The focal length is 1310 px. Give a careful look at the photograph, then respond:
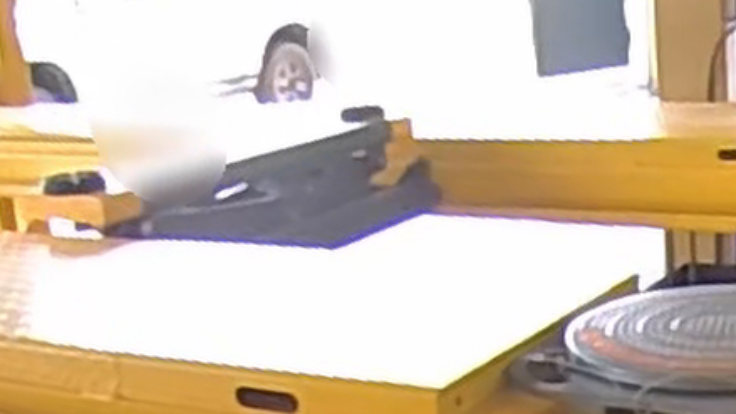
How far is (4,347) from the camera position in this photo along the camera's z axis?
162.0 cm

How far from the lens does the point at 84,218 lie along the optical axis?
233.7 cm

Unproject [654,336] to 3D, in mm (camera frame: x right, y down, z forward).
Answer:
(308, 139, 1388)

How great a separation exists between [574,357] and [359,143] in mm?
1493

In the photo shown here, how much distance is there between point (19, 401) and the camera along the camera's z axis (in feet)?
5.347

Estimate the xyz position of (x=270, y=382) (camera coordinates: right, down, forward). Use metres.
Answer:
(-0.105, 0.192, 1.437)

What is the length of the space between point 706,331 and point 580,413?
0.187m

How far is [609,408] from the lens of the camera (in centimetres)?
129.5

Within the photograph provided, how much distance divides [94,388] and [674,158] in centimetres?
155.0

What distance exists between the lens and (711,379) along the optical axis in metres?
1.283

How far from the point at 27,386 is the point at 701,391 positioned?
2.697 feet

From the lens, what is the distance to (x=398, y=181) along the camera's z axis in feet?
9.501

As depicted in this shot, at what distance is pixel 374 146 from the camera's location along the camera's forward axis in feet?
9.285

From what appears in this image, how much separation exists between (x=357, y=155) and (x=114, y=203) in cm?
66.1

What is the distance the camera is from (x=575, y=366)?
135.2 centimetres

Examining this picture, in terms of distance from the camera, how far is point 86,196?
2252 mm

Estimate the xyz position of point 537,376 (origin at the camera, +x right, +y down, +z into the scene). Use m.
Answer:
(0.179, 0.180, 1.376)
